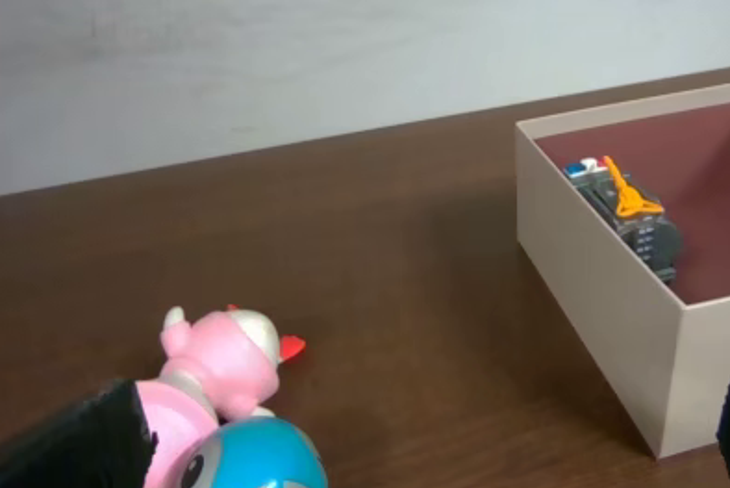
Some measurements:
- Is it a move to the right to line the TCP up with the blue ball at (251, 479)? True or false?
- False
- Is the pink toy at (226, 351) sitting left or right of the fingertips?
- From the hand's current position, the pink toy at (226, 351) is to the left.
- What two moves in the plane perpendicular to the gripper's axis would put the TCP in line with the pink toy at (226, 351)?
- The sideways and vertical offset from the gripper's axis to the pink toy at (226, 351) is 10.8 centimetres left and 13.3 centimetres down.
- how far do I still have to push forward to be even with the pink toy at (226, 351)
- To be level with the pink toy at (226, 351), the gripper must still advance 16.7 centimetres.
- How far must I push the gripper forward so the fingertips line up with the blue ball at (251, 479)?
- In the pointing direction, the distance still to close between the jaws and the blue ball at (251, 479) is 8.1 centimetres.
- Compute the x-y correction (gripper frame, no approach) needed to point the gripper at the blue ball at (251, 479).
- Aligning the claw with the blue ball at (251, 479) in the end effector's frame takes 6.9 centimetres left and 11.9 centimetres down.
